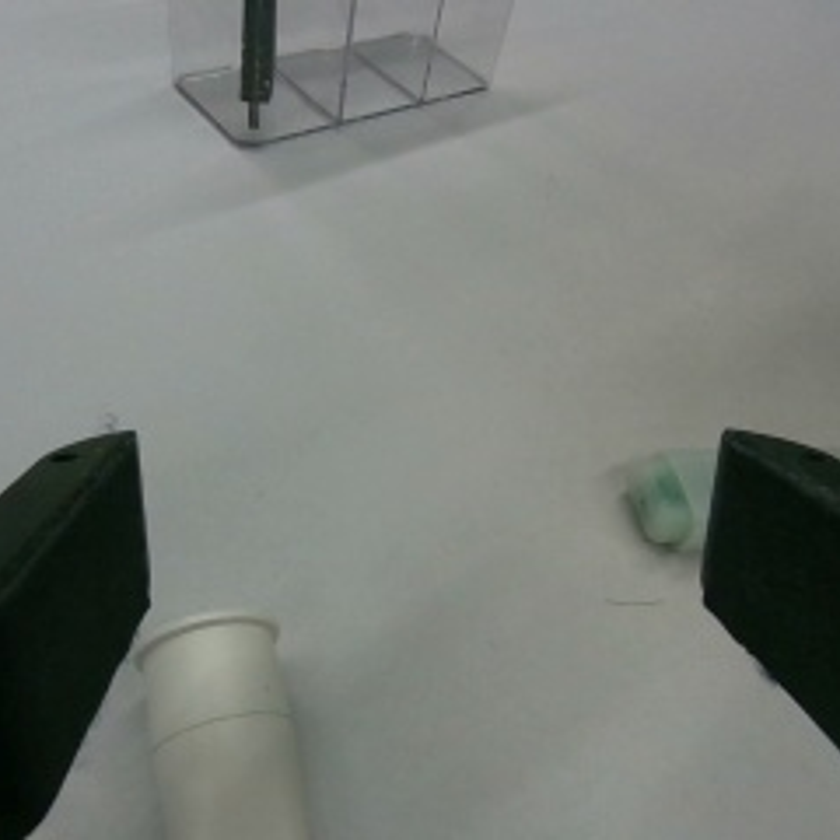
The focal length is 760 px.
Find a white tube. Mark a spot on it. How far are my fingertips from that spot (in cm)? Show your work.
Where the fingertips would meet: pixel (436, 463), depth ≈ 11.2 cm
White tube: pixel (225, 757), depth ≈ 12.0 cm
Ahead = object depth - fingertip depth = 12.0 - 11.2 = 0.8 cm
Right of the fingertips ≈ -3.3 cm
Down from the fingertips ≈ 4.7 cm
Distance = √(ahead² + right² + down²) = √(0.8² + (-3.3)² + 4.7²) = 5.8 cm
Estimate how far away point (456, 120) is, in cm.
31.1
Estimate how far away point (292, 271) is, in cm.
23.5
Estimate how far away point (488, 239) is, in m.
0.258
